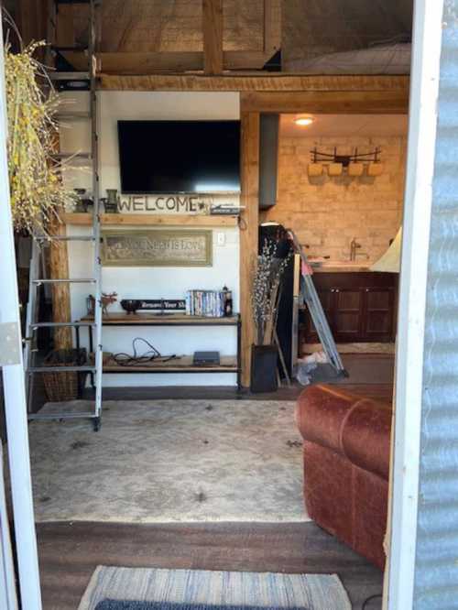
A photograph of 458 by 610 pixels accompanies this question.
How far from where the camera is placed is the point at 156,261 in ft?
14.1

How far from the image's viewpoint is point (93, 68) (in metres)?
3.52

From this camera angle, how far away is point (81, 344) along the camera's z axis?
4383mm

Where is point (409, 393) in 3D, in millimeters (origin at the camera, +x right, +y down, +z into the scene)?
(445, 217, 1113)

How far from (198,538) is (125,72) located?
3949mm

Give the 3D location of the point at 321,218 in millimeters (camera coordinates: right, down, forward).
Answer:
(1360, -1279, 6688)

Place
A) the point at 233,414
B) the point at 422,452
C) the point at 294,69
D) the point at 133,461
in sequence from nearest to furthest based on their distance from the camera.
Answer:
the point at 422,452 < the point at 133,461 < the point at 233,414 < the point at 294,69

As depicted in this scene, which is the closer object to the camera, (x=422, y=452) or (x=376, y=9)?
(x=422, y=452)

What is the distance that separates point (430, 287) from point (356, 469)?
1.13 m

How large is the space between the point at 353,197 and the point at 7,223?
241 inches

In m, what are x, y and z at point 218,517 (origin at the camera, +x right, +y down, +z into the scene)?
(-0.05, 1.08, 2.30)

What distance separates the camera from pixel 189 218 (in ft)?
13.4

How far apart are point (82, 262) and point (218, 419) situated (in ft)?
6.43

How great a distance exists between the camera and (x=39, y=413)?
11.9 ft

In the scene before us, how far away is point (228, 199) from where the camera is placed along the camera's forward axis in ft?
13.8

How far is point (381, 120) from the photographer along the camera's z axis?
5.52 m

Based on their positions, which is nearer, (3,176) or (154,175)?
(3,176)

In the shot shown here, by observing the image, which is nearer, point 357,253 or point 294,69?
point 294,69

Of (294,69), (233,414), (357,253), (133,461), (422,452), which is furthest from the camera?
(357,253)

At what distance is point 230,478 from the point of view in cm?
268

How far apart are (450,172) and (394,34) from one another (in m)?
4.76

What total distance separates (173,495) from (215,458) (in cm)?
47

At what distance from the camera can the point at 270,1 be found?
13.8 feet
